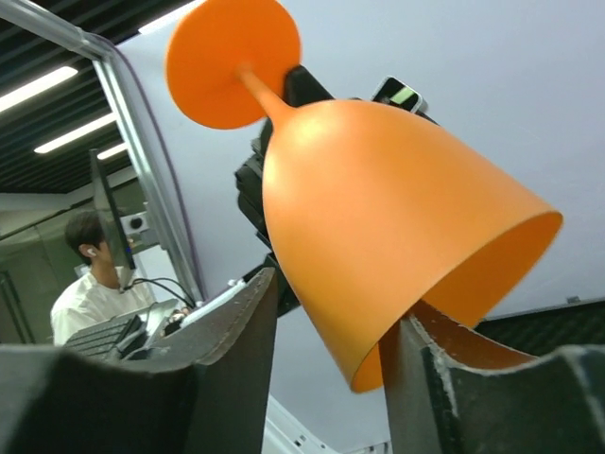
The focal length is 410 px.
What's the distance to the spot at (378, 144) from the camera position? Roughly is fine.
Approximately 139 millimetres
Is it the spot at (279, 156) or the spot at (62, 167) that's farther from the camera?
The spot at (62, 167)
Guess how far the spot at (344, 307) is from the lens. Roughly is fine.
Approximately 123 millimetres
Estimate the distance from the camera to the spot at (110, 96). Roughly is fine.
Approximately 815 millimetres
Which one is closer to the lens, the spot at (5, 364) or the spot at (260, 424), in this image?
The spot at (5, 364)
How far is the spot at (110, 96) located from the spot at (62, 167)? Roughly is fine.
Approximately 3992 millimetres
